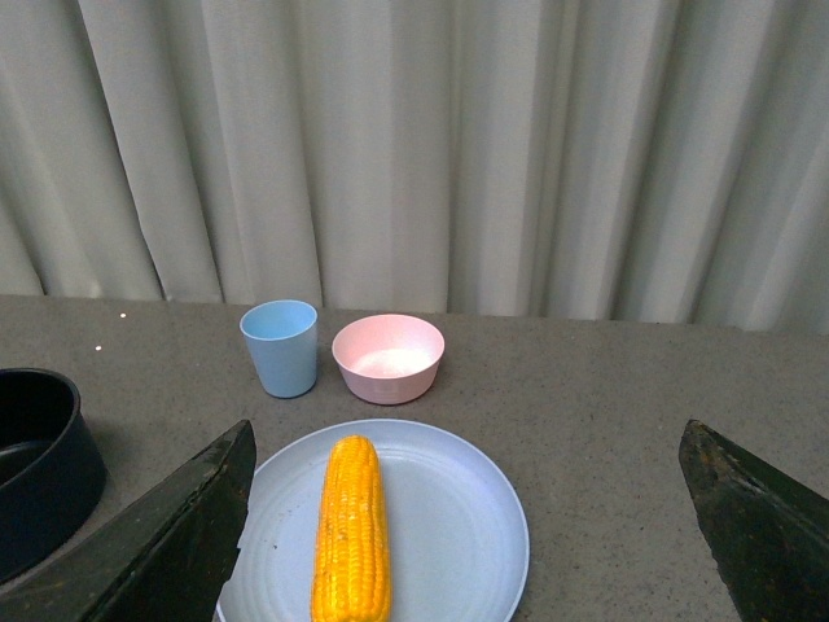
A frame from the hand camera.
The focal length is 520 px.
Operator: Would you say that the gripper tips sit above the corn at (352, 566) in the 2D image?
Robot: Yes.
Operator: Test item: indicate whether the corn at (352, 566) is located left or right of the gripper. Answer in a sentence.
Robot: To bring the tool in line with the corn at (352, 566), nudge it left.
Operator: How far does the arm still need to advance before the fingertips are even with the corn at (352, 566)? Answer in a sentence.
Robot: Counting only the direction the gripper points, the corn at (352, 566) is ahead of the jaw tips by 12.5 cm.
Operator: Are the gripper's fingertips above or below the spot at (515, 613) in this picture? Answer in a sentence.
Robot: In the picture, the gripper's fingertips are above the spot at (515, 613).
